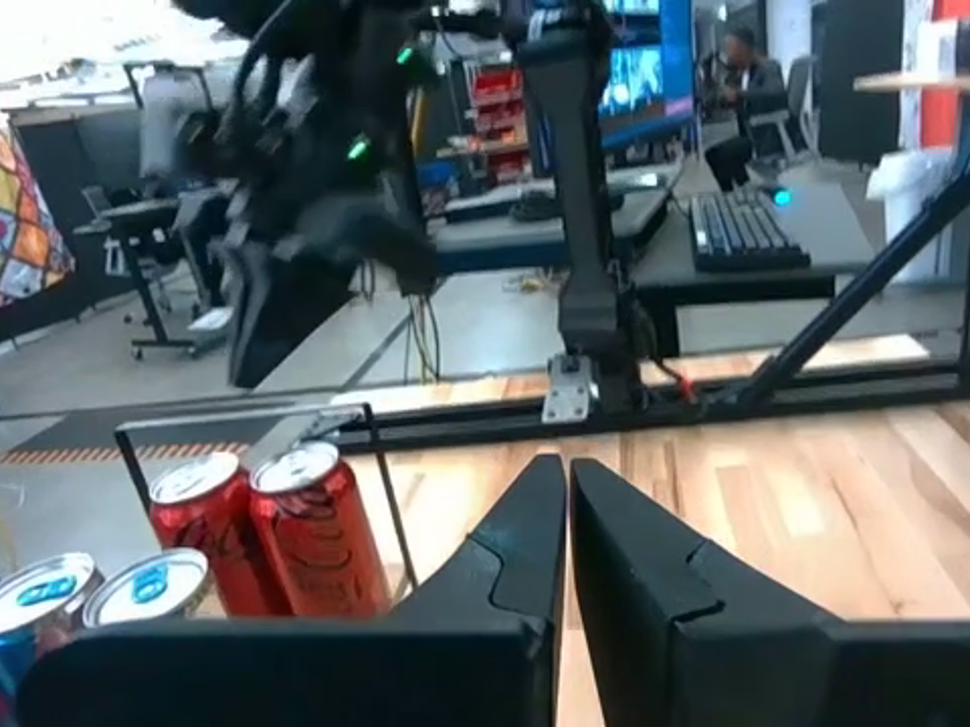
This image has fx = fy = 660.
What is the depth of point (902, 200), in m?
3.03
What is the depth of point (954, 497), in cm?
51.7
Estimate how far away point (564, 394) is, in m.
0.76
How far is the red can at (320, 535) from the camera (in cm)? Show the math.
True size ~ 6.2 cm
Opposite edges: (267, 552), (369, 520)
Size in pixels = sqrt((369 - 267)**2 + (552 - 520)**2) = 107 px
Distance = focal length * true size / size in pixels = 660 * 6.2 / 107 = 38.2 cm
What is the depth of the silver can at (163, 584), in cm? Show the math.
True size ~ 5.4 cm
Opposite edges: (96, 592), (211, 579)
Size in pixels = sqrt((211 - 96)**2 + (592 - 579)**2) = 116 px
Distance = focal length * true size / size in pixels = 660 * 5.4 / 116 = 30.7 cm
